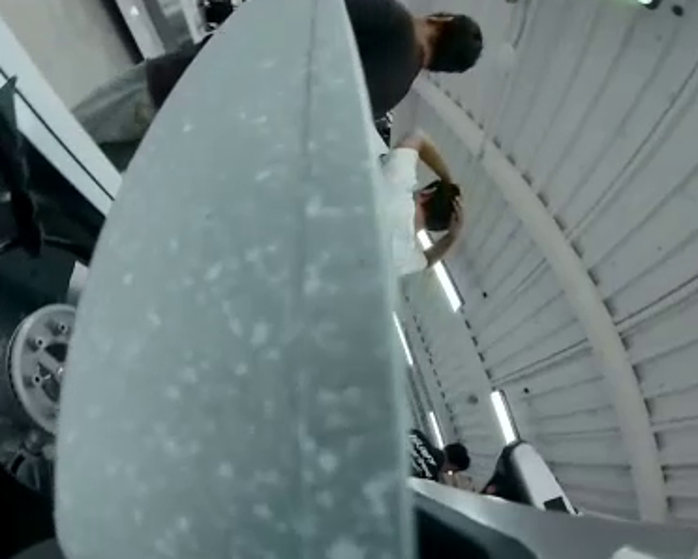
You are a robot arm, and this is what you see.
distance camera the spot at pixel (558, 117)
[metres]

approximately 1.936 m

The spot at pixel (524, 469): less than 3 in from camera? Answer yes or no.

no

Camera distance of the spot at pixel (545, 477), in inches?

approximately 7.7 in

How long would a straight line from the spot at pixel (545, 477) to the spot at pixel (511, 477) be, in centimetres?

approximately 3.4 cm

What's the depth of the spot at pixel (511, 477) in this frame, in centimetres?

approximately 20.7 cm

